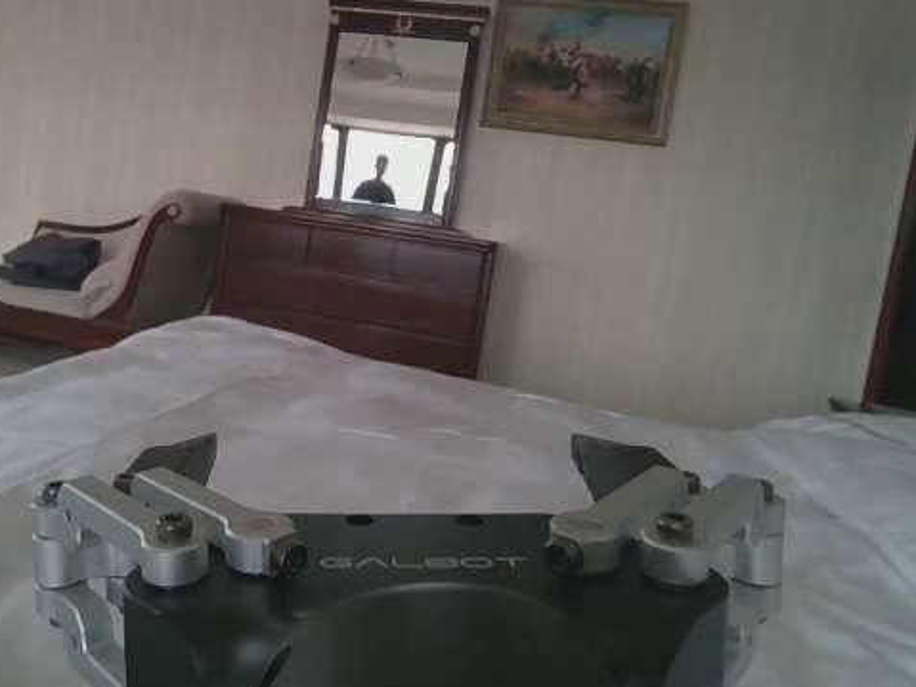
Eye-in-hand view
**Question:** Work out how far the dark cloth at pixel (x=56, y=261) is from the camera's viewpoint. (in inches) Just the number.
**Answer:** 129.4

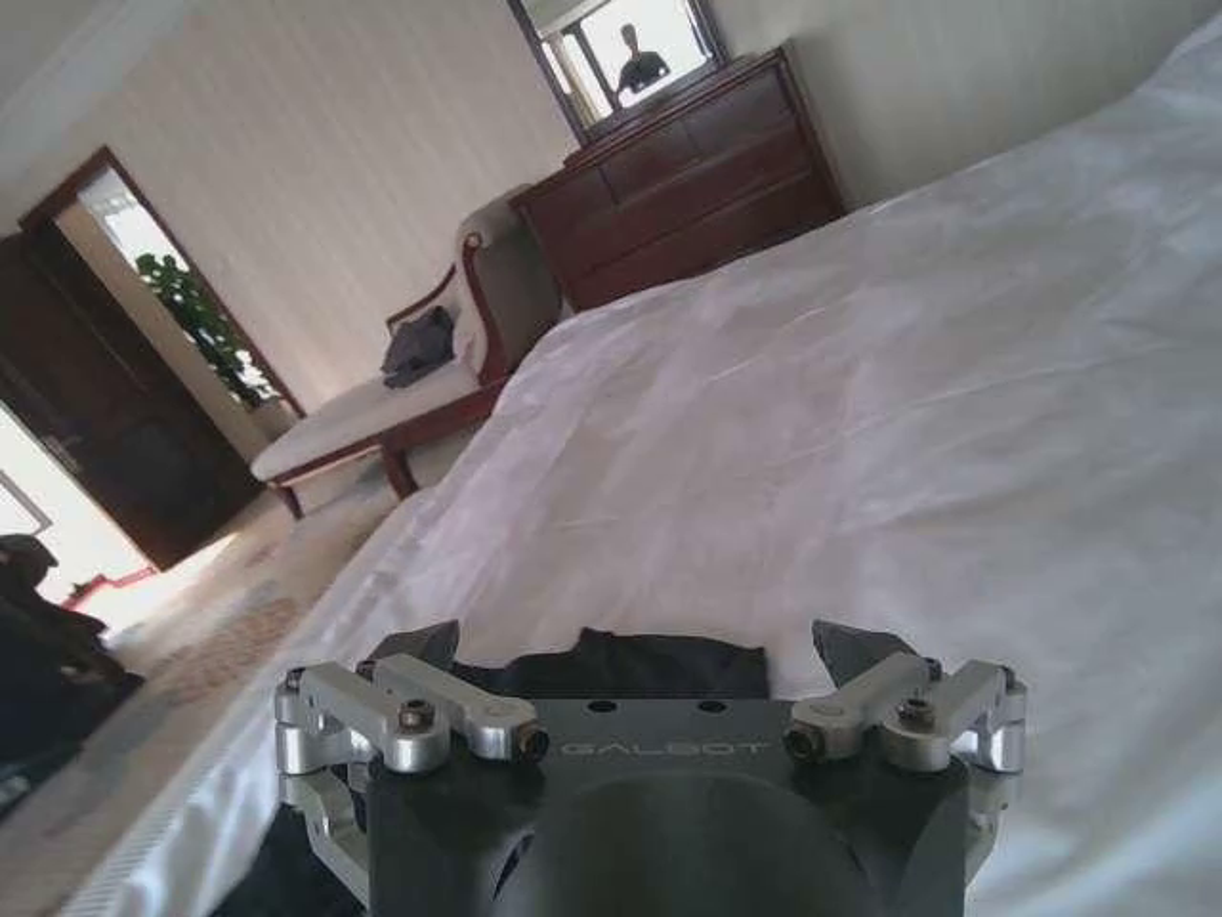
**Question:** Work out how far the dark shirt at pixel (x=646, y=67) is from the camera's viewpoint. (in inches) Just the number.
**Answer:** 119.9

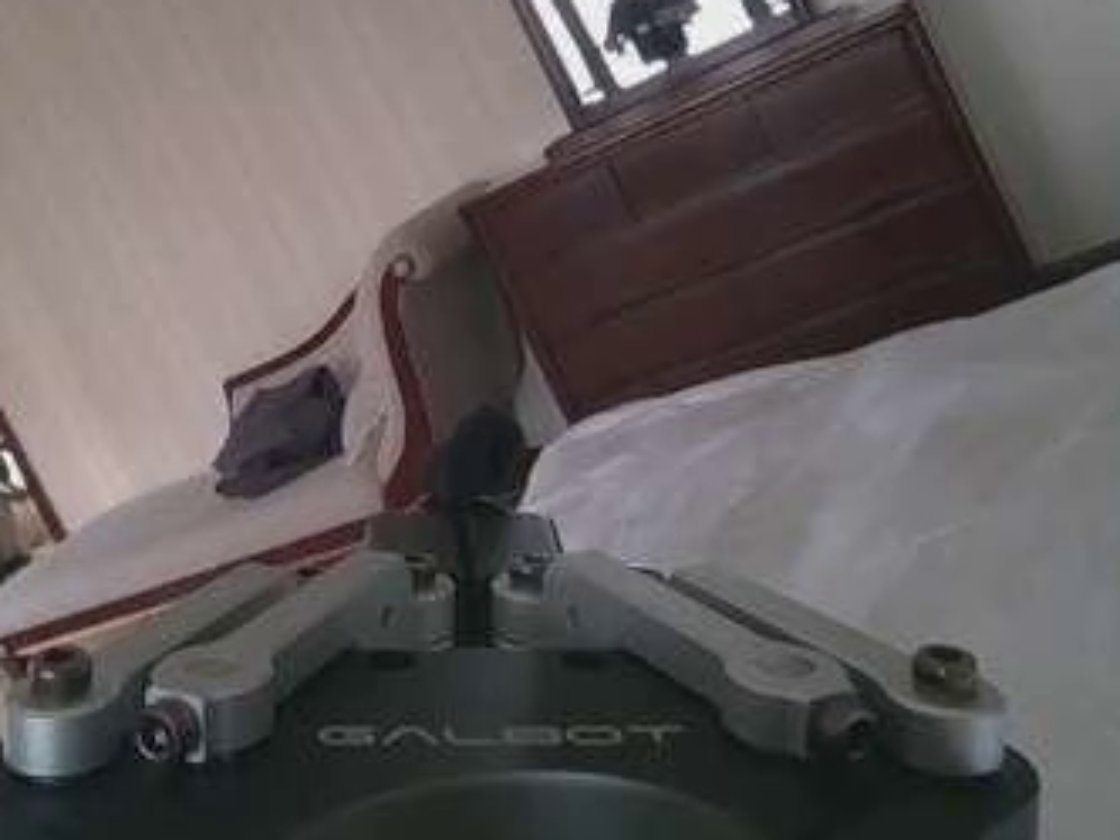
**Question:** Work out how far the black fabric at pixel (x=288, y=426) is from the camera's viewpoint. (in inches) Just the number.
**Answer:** 142.2

